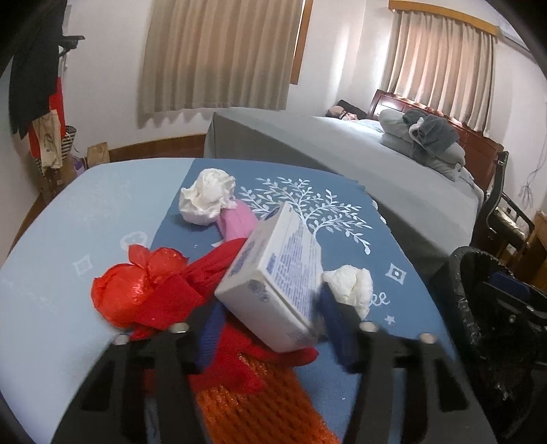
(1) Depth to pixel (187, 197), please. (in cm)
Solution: 20.0
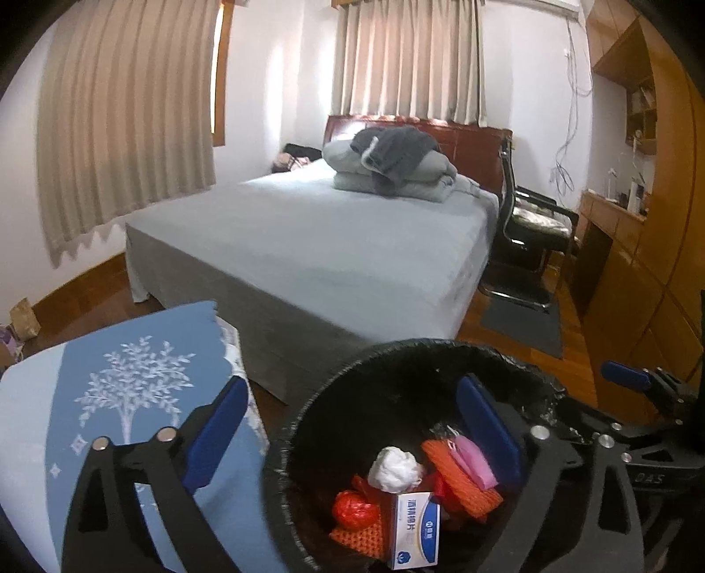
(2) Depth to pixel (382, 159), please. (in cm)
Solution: 120.0
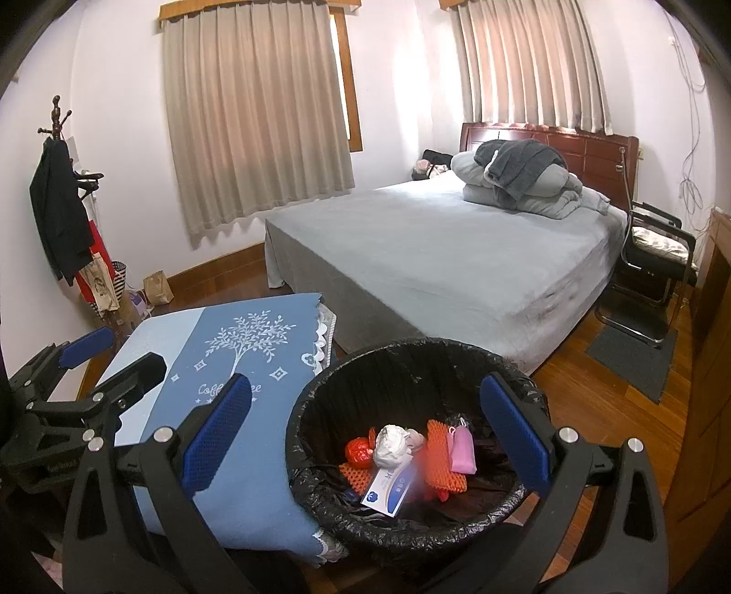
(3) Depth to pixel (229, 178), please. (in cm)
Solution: 188.7
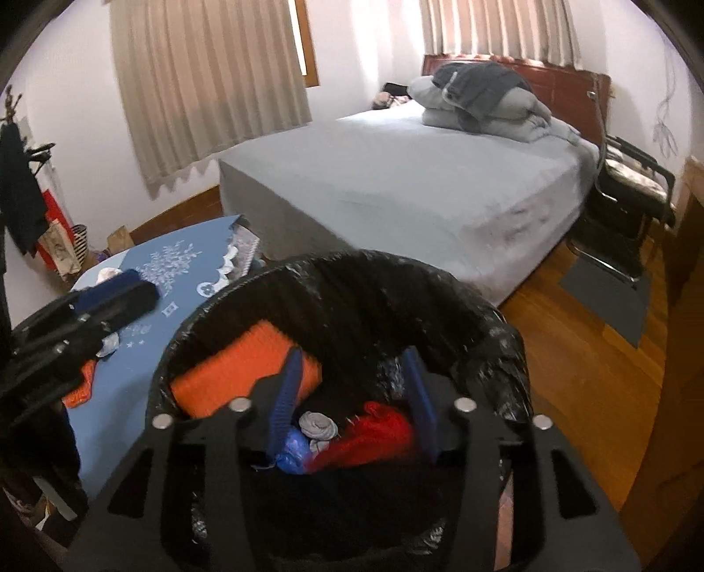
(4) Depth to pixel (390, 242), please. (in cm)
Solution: 46.4
